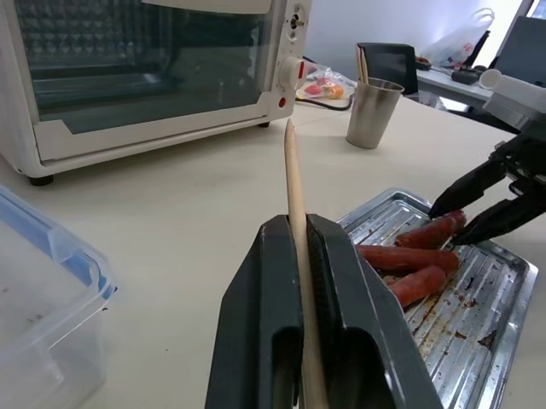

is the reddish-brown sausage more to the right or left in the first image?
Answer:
Right.
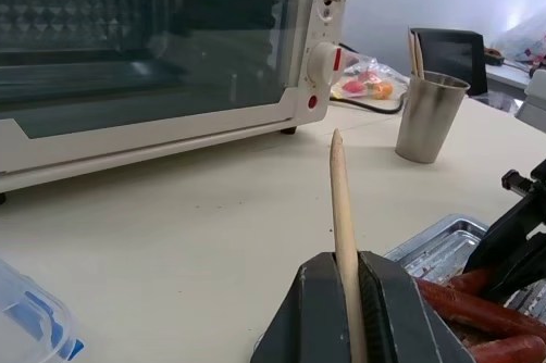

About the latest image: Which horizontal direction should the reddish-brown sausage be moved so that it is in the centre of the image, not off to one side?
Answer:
Left.
